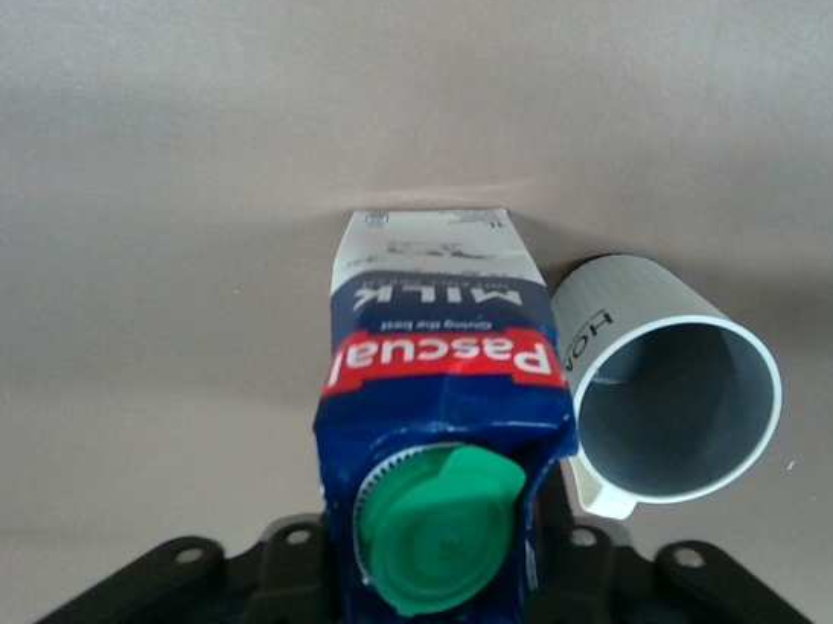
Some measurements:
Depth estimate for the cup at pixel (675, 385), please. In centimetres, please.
I'd say 28.7 cm.
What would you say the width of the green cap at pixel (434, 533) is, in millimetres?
That'd be about 29 mm.
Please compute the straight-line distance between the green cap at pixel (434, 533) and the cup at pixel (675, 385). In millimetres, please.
About 204 mm, straight-line.
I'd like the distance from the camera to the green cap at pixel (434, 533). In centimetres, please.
Close to 10.9 cm.
